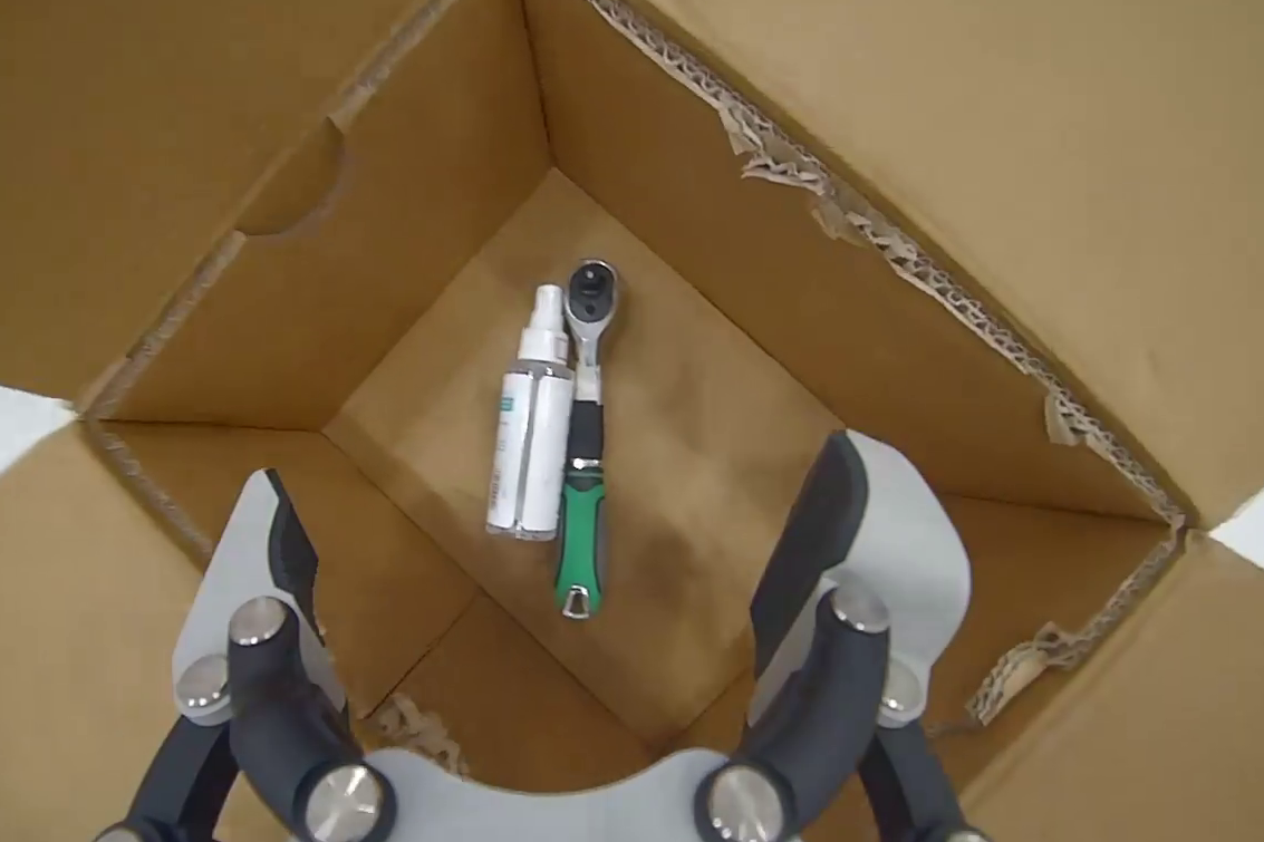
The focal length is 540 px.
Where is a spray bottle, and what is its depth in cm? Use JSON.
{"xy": [534, 414], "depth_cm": 28.6}
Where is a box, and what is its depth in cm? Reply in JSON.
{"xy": [926, 139], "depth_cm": 15.6}
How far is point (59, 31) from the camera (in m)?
0.113
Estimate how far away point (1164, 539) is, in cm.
15.5
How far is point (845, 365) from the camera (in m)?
0.252
